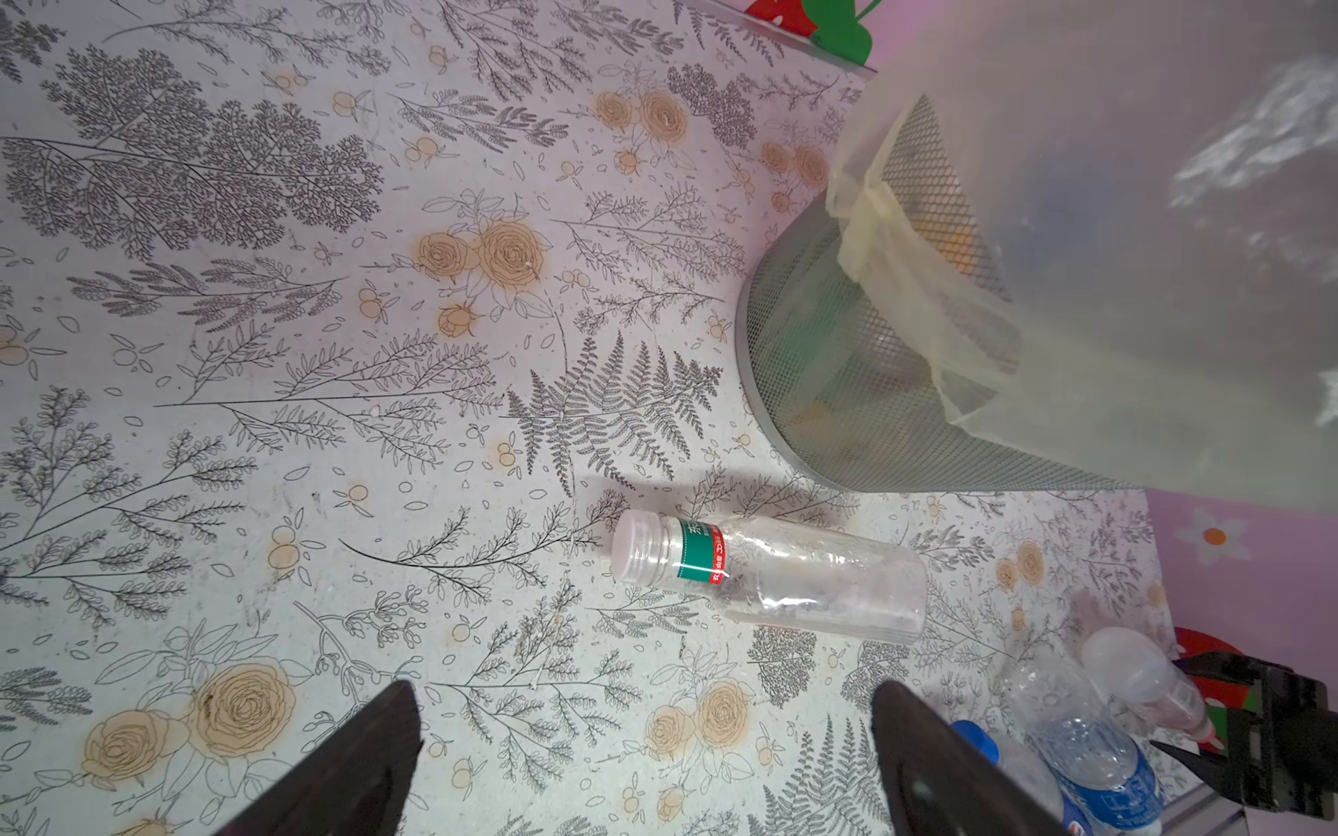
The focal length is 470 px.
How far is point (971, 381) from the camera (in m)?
0.179
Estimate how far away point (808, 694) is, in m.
0.328
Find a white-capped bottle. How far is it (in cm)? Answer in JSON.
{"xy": [782, 573], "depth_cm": 26.3}
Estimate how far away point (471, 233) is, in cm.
29.0
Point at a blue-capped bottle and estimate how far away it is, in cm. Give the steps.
Pixel: (1089, 750)
Opposite edges: (1055, 774), (1120, 727)
Apparent size = √((1120 − 1055)² + (774 − 727)²) = 80 px
Actual size ≈ 6.3 cm
Distance = focal length × actual size ÷ apparent size = 470 × 6.3 ÷ 80 = 37.0 cm
